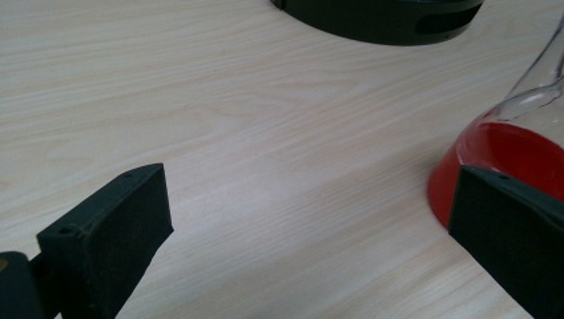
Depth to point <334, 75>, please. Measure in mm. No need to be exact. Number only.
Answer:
241
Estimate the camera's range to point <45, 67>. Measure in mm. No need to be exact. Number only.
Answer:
220
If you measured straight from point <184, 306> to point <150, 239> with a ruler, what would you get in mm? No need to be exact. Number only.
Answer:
64
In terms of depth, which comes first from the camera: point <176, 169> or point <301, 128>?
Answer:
point <176, 169>
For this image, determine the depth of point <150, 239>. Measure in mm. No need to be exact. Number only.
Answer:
80
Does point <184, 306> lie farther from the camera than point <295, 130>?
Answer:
No.
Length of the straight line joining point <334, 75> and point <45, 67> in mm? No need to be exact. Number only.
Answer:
226
